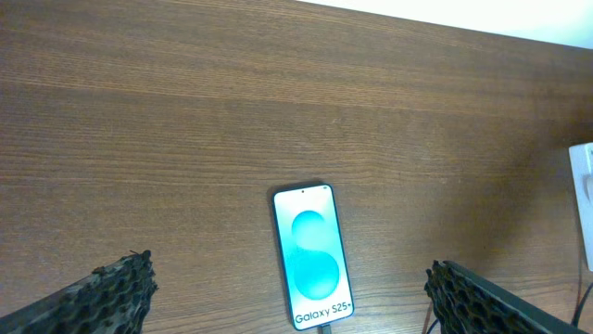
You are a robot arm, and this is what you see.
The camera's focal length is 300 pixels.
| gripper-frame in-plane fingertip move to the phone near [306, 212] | right by 1.1 cm / down by 13.3 cm |
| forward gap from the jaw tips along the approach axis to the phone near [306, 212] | 22.5 cm |
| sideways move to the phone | right by 1.1 cm |
